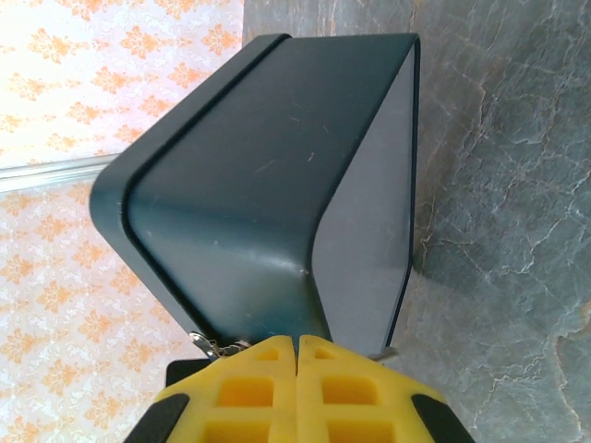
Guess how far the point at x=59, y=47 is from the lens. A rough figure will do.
531 millimeters
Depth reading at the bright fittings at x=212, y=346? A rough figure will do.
149 millimeters
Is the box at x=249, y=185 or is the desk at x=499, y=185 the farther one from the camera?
the desk
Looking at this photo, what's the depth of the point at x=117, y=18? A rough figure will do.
518 millimeters
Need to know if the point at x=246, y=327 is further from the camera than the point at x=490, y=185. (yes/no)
no
